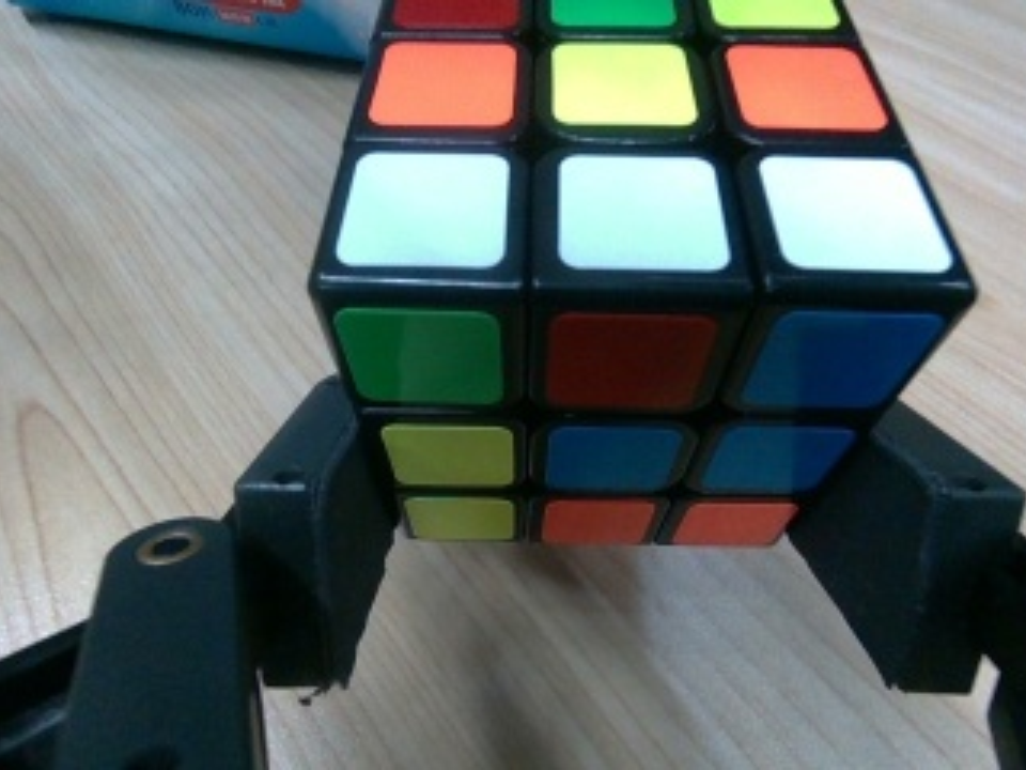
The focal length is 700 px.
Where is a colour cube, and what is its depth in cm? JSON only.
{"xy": [642, 287], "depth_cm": 5.7}
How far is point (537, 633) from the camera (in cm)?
13.2
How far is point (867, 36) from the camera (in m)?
0.301
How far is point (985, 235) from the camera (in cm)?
21.9
